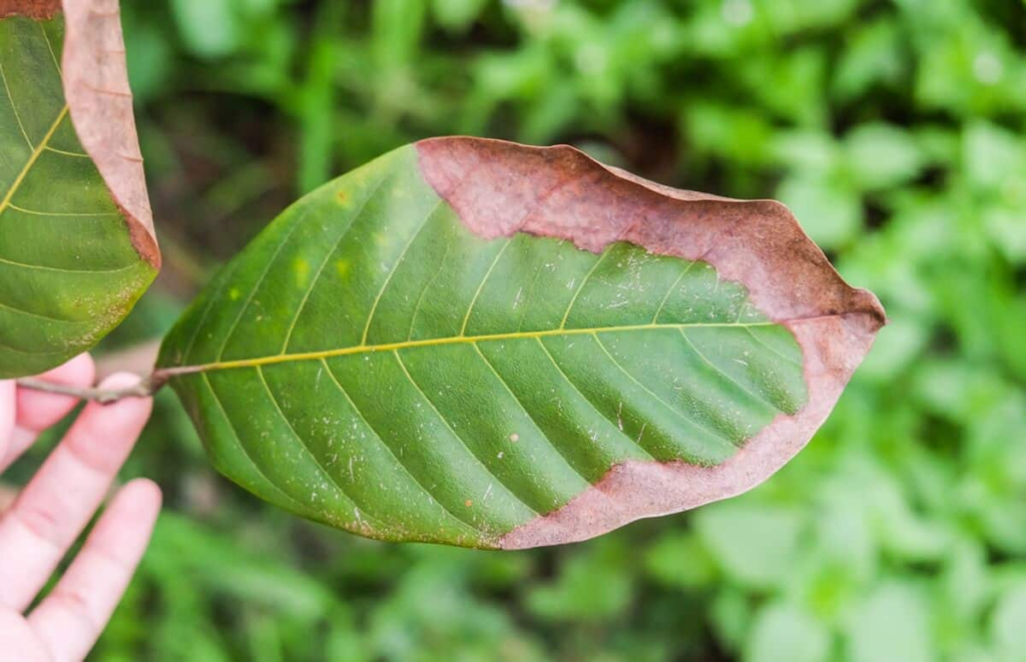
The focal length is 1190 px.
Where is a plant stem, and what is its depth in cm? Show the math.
Pixel: (93, 392)
Endpoints: (18, 387), (158, 390)
Size in the image = √((158 − 18)² + (390 − 387)²) = 140 px
Physical size ≈ 3.9 cm
Depth = focal length × physical size / size in the image = 1190 × 3.9 / 140 = 33.1 cm
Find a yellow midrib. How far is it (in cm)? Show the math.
Pixel: (444, 343)
Endpoints: (162, 368), (773, 321)
Size in the image = √((773 − 162)² + (368 − 321)²) = 613 px
Physical size ≈ 16.6 cm
Depth = focal length × physical size / size in the image = 1190 × 16.6 / 613 = 32.2 cm
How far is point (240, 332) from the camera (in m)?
0.324
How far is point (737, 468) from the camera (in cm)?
29.3
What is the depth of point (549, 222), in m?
0.296
